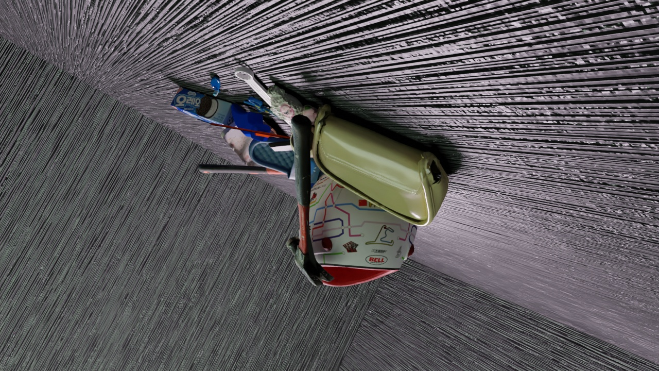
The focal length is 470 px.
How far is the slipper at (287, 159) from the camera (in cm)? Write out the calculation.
Opposite edges: (249, 147), (321, 175)
Actual size parallel to the image plane ~ 17.2 cm
Apparent size = sqrt((321 - 249)**2 + (175 - 147)**2) = 77 px
Depth = focal length * actual size / apparent size = 470 * 17.2 / 77 = 105.0 cm
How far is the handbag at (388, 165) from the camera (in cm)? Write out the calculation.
Opposite edges: (313, 137), (444, 197)
Actual size parallel to the image plane ~ 23.3 cm
Apparent size = sqrt((444 - 313)**2 + (197 - 137)**2) = 144 px
Depth = focal length * actual size / apparent size = 470 * 23.3 / 144 = 76.0 cm
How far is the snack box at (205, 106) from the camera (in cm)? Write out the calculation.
Opposite edges: (172, 99), (232, 120)
Actual size parallel to the image plane ~ 15.7 cm
Apparent size = sqrt((232 - 172)**2 + (120 - 99)**2) = 64 px
Depth = focal length * actual size / apparent size = 470 * 15.7 / 64 = 115.3 cm
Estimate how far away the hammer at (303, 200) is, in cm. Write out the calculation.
Opposite edges: (292, 117), (316, 285)
Actual size parallel to the image plane ~ 28.8 cm
Apparent size = sqrt((316 - 292)**2 + (285 - 117)**2) = 170 px
Depth = focal length * actual size / apparent size = 470 * 28.8 / 170 = 79.6 cm
